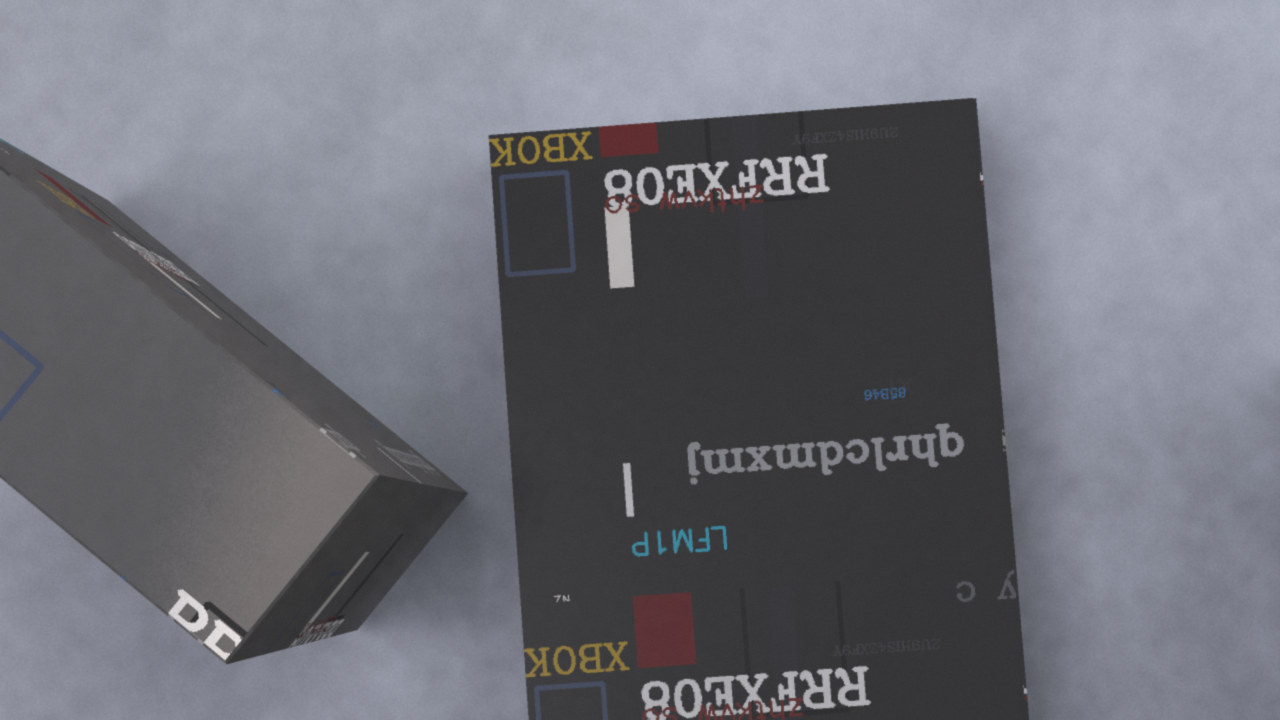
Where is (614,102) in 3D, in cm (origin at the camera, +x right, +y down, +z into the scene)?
(-0.9, -8.6, 78.3)

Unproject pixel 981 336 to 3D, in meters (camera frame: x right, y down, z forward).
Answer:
(0.108, -0.007, 0.740)

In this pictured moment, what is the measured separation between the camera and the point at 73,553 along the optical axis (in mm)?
776

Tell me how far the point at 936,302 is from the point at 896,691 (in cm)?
12.3

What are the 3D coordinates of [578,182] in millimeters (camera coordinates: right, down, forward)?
(-20, -57, 747)

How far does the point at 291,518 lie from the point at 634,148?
232 mm

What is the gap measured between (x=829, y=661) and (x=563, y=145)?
184 mm

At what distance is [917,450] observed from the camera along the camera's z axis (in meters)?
0.738

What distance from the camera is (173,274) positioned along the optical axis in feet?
2.224

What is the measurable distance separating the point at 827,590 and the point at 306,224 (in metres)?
0.213

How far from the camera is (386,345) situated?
2.554 ft

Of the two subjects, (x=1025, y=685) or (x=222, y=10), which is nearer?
(x=1025, y=685)

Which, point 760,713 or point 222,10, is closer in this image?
point 760,713

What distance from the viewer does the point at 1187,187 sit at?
30.54 inches

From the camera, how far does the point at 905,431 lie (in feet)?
2.424

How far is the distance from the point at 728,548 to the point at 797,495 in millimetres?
27

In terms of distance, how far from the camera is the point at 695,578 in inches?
29.01

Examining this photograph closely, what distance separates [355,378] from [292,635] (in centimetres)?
16.4

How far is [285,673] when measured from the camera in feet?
2.529

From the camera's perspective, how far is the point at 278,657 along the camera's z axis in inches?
30.37
